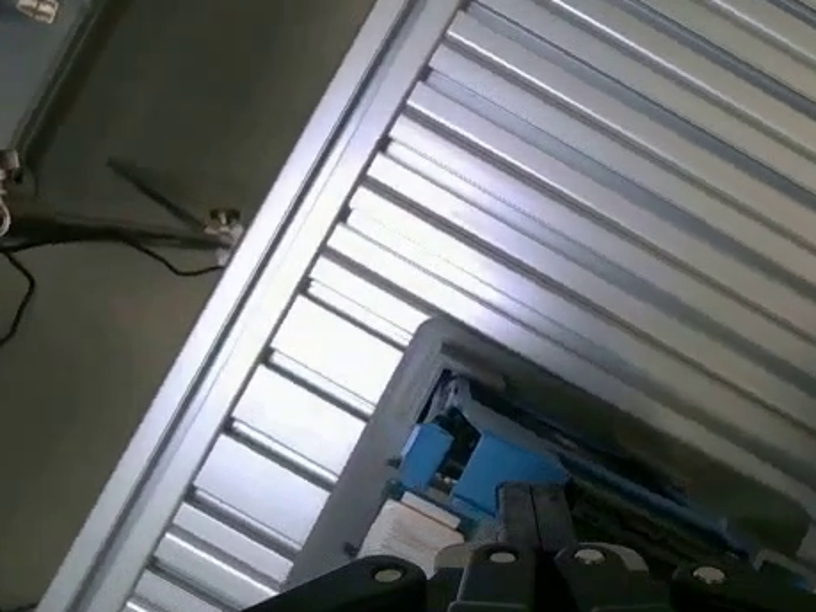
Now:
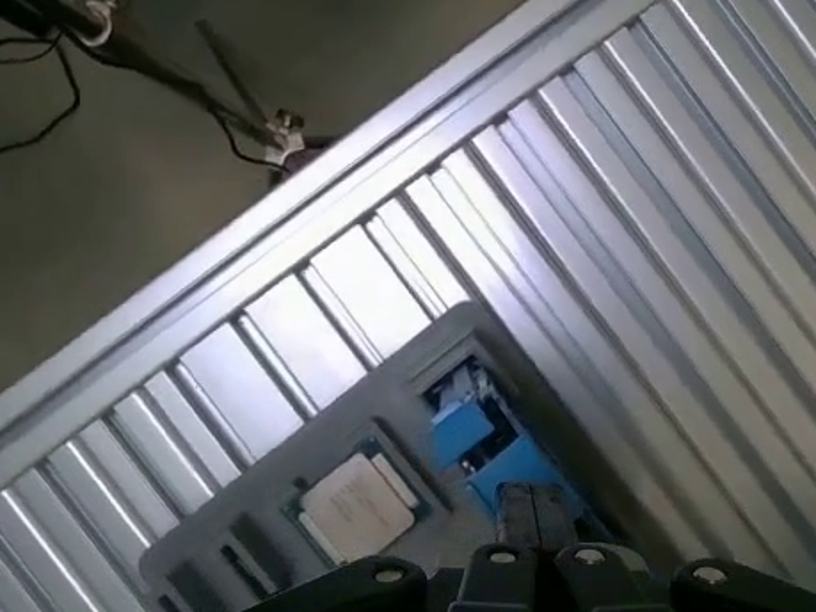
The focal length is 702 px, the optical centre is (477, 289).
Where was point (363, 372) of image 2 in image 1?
[362, 425]
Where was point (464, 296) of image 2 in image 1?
[425, 317]
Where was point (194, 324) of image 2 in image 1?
[194, 446]
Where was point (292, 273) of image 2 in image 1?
[260, 363]
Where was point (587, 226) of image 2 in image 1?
[506, 205]
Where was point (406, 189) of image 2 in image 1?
[328, 244]
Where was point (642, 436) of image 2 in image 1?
[639, 372]
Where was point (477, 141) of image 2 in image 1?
[372, 172]
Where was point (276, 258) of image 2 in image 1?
[241, 355]
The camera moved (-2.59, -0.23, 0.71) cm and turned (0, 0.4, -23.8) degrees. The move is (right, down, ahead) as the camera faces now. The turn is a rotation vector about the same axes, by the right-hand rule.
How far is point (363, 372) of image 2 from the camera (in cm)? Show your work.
Match in image 1: (362, 425)
Lens distortion: small
Corrected for the turn = (362, 425) rotated by (0, -0.4, 23.8) degrees = (312, 366)
Disparity in x = 312 - 363 = -51 px
Pixels from centre = 312 - 477 = -165 px
Depth = (focal length * move right - pixels from centre * move ahead) / disparity = (702 * (-2.59) - (-165) * 0.71) / (-51) = (-1818.18 - (-117.15)) / (-51) = -1701.03 / (-51) = 33.4 cm
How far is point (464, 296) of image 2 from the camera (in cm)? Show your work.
Match in image 1: (425, 317)
Lens distortion: small
Corrected for the turn = (425, 317) rotated by (0, -0.4, 23.8) degrees = (413, 293)
Disparity in x = 413 - 464 = -51 px
Pixels from centre = 413 - 477 = -64 px
Depth = (focal length * move right - pixels from centre * move ahead) / disparity = (702 * (-2.59) - (-64) * 0.71) / (-51) = (-1818.18 - (-45.44)) / (-51) = -1772.74 / (-51) = 34.8 cm
